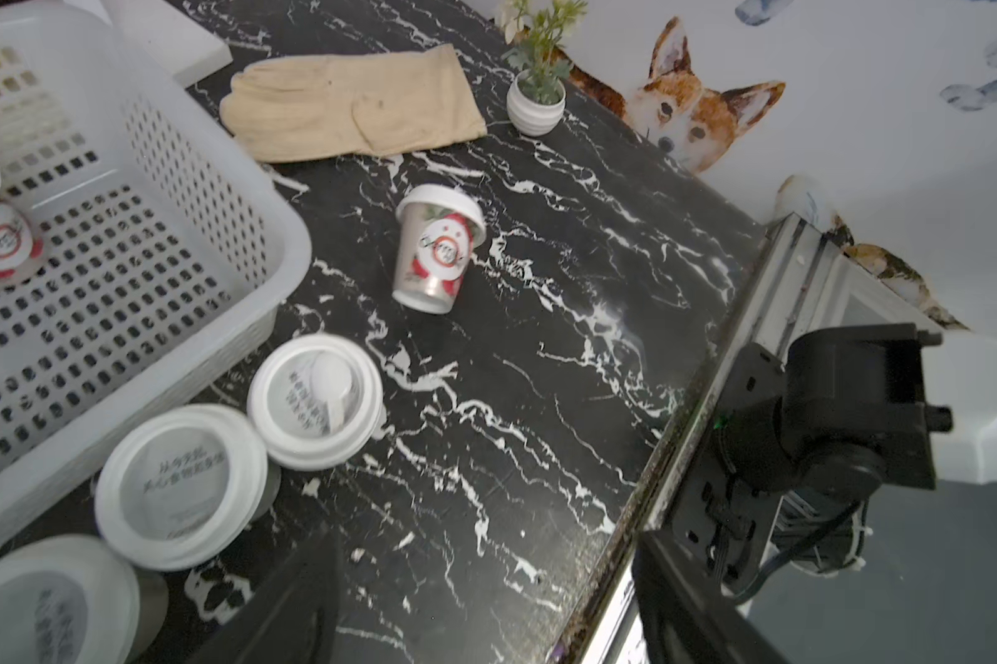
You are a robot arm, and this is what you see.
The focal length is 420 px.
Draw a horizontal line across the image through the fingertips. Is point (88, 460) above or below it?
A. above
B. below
A
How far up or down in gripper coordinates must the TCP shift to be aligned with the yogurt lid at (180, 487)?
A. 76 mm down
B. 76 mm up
A
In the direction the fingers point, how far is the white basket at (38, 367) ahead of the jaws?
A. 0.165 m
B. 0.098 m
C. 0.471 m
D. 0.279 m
A
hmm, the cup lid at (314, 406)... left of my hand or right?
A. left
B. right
A
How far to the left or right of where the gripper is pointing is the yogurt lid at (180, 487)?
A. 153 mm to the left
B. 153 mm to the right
A
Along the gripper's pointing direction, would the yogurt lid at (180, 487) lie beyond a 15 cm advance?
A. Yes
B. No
B
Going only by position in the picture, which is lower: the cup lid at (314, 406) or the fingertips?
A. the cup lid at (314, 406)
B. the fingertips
B
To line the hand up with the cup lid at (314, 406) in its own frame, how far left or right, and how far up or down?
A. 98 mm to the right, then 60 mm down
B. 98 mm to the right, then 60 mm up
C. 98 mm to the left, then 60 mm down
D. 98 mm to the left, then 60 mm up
C
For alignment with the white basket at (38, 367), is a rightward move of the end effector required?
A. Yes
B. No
B
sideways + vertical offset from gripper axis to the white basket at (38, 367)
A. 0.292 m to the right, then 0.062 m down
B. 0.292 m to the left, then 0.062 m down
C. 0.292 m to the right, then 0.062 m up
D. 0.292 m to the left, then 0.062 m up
B
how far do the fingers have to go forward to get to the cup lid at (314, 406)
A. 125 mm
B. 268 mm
A
